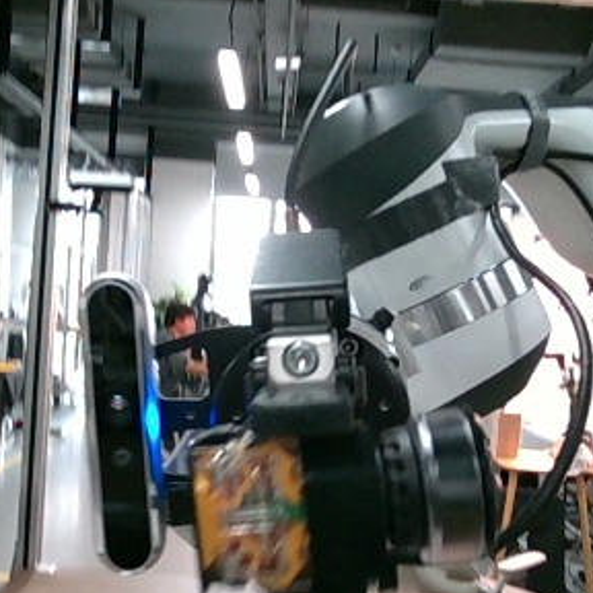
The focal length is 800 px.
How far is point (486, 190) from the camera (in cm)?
40.1
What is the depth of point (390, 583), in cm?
24.2
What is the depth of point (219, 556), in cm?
23.5
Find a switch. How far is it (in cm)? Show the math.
Pixel: (250, 513)
Endpoints: (243, 435), (258, 582)
Apparent size = √((258 − 243)² + (582 − 435)²) = 148 px
Physical size ≈ 4.3 cm
Depth = focal length × physical size / apparent size = 800 × 4.3 / 148 = 23.2 cm
